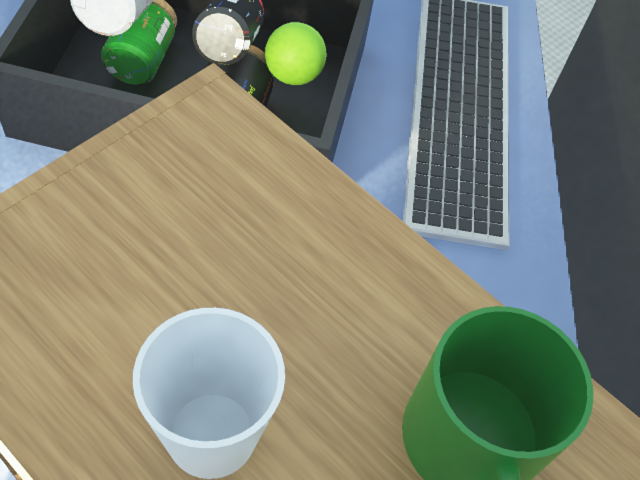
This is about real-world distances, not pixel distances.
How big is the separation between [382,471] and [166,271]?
0.173 m

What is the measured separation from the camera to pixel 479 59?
3.695 feet

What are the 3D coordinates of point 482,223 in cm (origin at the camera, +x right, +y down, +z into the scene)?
(19.7, -2.0, 97.1)

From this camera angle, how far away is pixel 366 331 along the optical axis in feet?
1.561

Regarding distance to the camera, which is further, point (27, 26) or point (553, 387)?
point (27, 26)

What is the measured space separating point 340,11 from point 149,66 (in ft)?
0.881

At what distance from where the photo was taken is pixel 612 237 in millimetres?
1183

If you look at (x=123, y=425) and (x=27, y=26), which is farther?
(x=27, y=26)

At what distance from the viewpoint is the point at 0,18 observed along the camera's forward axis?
109.9cm

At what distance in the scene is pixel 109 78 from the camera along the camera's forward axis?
3.464ft

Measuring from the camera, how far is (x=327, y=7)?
1.081 meters

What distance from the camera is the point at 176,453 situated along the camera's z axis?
0.376 m

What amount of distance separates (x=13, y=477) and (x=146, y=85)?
52.3 centimetres

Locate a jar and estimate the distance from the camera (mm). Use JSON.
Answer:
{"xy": [227, 29], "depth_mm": 889}

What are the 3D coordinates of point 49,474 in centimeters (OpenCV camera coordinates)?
(-14.0, 12.1, 41.2)

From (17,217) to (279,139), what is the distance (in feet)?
0.582

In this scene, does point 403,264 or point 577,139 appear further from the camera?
point 577,139

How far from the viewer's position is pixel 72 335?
45.5 cm
